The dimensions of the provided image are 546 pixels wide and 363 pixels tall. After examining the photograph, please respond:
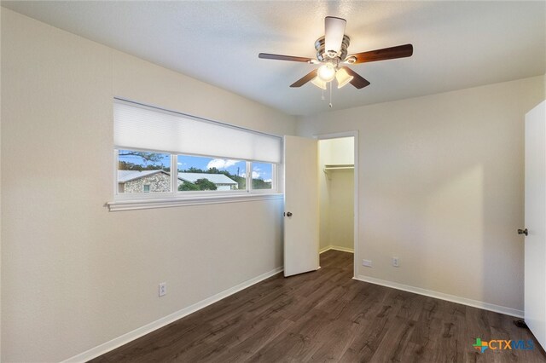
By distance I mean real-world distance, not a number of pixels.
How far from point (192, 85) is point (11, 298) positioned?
7.24 feet

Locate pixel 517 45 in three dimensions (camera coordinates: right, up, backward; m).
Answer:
(1.90, 1.06, -1.95)

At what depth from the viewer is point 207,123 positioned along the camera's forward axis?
289cm

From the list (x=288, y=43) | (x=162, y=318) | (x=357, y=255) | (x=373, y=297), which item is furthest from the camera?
(x=357, y=255)

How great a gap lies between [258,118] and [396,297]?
2.86m

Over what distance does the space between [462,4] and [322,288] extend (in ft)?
10.0

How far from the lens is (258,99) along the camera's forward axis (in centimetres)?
330

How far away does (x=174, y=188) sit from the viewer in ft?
8.60

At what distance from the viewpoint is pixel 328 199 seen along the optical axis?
5074 mm

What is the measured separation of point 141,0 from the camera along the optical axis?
4.96 feet

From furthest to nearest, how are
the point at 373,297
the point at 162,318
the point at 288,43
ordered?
the point at 373,297, the point at 162,318, the point at 288,43

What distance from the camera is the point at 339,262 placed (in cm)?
428

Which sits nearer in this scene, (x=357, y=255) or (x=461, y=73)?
(x=461, y=73)

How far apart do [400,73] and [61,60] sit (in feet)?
9.36

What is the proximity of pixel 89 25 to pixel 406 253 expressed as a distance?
12.8 feet

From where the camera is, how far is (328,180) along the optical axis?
16.7 ft

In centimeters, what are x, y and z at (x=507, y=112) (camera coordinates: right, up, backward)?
(247, 73, -266)

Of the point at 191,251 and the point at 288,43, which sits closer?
the point at 288,43

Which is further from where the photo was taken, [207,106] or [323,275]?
[323,275]

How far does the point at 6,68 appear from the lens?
1595 mm

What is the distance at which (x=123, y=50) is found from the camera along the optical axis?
2.10m

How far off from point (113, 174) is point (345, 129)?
297cm

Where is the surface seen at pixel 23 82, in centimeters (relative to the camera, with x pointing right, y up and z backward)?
(-164, 65, -166)
